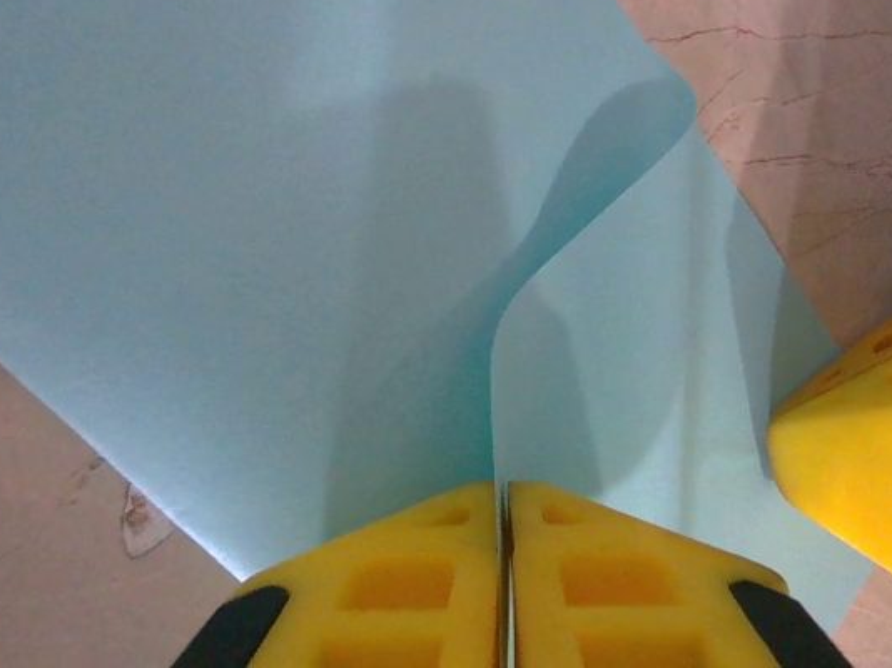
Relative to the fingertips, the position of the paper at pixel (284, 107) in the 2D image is higher.
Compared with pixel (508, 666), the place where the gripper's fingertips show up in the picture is higher.
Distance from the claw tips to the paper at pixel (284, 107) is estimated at 6 cm.
